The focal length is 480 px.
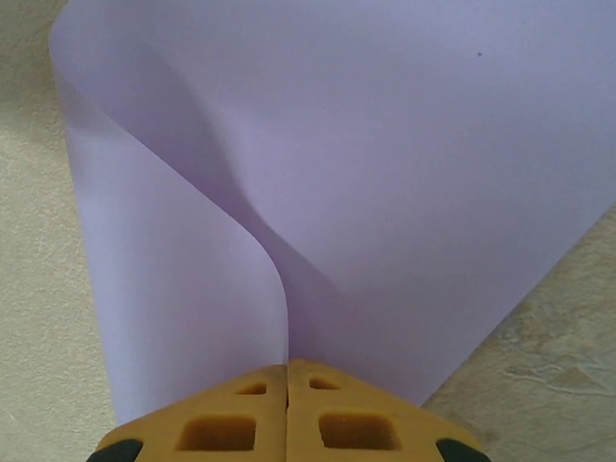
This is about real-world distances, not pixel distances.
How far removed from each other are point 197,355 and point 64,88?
0.064m

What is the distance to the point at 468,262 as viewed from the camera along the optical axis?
0.083m

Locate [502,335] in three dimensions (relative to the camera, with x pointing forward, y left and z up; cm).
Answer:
(8.3, -3.3, -1.8)

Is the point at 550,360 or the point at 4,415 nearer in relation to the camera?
the point at 550,360

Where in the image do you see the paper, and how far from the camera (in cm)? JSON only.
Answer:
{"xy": [386, 144], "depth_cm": 8.3}

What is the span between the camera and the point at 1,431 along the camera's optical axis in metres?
0.123

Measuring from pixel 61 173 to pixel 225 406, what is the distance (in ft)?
0.214

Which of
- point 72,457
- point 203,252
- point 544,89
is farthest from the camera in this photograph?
point 72,457

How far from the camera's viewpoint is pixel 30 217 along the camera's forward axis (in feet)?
0.353

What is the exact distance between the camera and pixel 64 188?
10.4cm

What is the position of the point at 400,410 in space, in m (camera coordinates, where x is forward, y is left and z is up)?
(0.073, -0.014, -0.027)

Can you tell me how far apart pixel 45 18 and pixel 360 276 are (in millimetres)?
86

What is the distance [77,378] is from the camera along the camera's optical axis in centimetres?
11.2

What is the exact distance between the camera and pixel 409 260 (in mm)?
85

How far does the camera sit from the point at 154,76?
0.302ft

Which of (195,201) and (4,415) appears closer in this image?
(195,201)

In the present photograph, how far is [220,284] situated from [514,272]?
2.13 inches

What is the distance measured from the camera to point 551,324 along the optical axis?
8.1 cm
